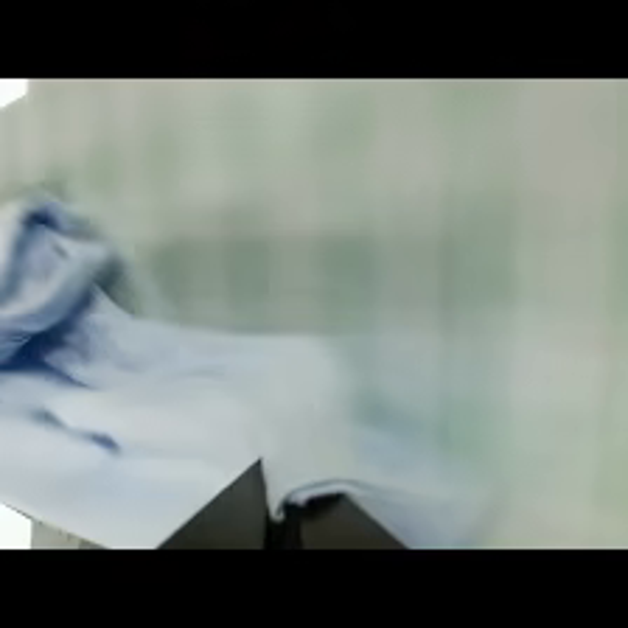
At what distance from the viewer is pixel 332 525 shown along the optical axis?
5.57 inches

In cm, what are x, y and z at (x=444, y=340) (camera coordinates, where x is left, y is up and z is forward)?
(-8.8, 0.4, 32.9)

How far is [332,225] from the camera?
363mm

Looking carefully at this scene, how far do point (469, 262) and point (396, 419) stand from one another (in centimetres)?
9.4

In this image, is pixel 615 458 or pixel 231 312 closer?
pixel 615 458

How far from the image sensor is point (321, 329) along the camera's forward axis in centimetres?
37.8

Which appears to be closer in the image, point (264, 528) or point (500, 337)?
point (264, 528)

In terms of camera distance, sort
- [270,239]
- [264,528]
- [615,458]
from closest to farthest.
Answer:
[264,528]
[615,458]
[270,239]

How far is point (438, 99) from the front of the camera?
1.005ft

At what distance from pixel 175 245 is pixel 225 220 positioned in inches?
2.04

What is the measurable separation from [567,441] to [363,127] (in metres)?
0.19

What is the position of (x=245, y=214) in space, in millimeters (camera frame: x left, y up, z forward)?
(17, 85, 404)

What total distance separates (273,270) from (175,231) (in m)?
0.09

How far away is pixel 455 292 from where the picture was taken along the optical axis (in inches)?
12.61

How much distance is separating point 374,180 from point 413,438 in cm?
14.0

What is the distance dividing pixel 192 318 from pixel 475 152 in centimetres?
22.1

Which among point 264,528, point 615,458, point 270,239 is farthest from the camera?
point 270,239

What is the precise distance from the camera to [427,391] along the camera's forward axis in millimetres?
339

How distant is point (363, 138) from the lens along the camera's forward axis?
34.1cm

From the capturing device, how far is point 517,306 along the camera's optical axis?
301 millimetres

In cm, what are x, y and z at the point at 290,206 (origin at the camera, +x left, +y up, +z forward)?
(-1.0, 8.5, 38.0)

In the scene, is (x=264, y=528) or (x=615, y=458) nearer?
(x=264, y=528)

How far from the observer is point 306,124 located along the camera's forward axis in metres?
0.37
